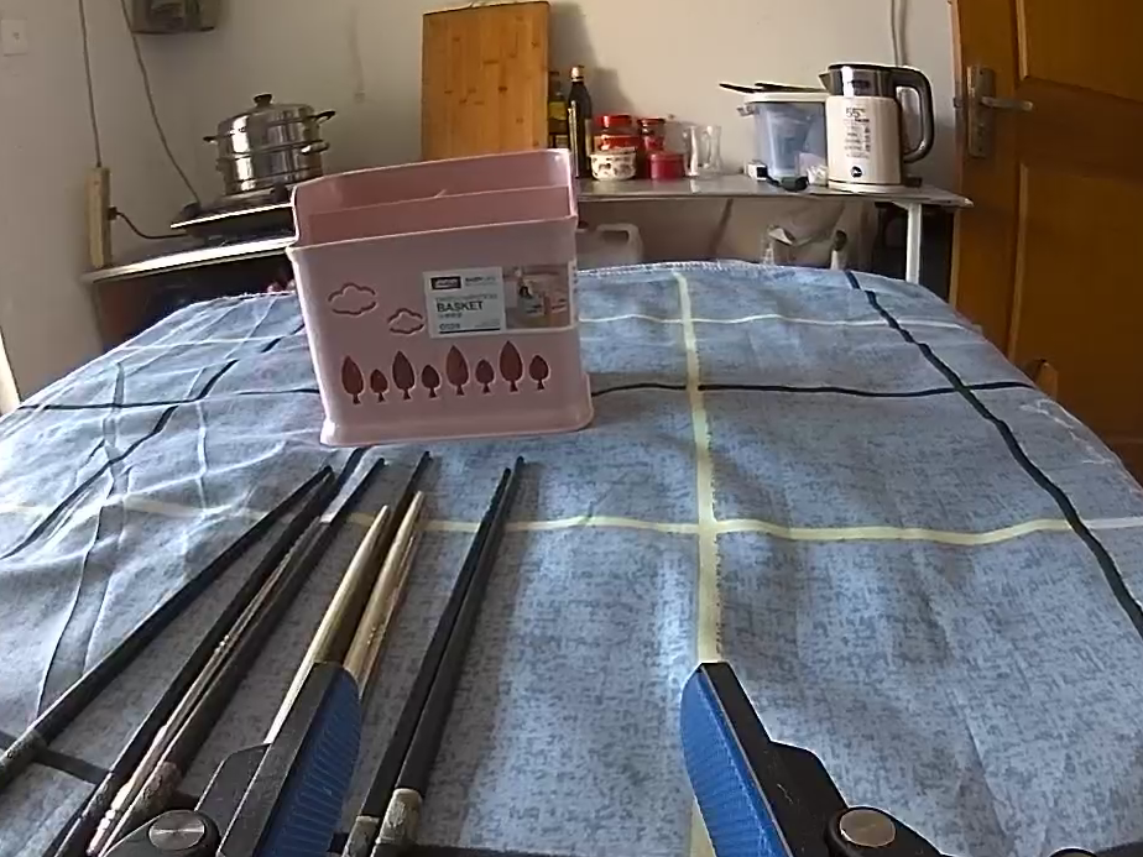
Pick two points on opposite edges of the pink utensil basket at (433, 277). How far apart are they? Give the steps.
Actual span ≈ 13.8 cm
Edges: (303, 311), (573, 289)
Span in the image = √((573 - 303)² + (311 - 289)²) = 271 px
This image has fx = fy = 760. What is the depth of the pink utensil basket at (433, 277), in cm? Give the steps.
Depth = focal length × actual span / span in the image = 760 × 13.8 / 271 = 38.7 cm
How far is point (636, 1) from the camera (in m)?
1.47
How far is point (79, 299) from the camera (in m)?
1.50
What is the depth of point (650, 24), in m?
1.49
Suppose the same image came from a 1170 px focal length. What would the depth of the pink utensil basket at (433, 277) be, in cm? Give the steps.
Depth = focal length × actual span / span in the image = 1170 × 13.8 / 271 = 59.6 cm
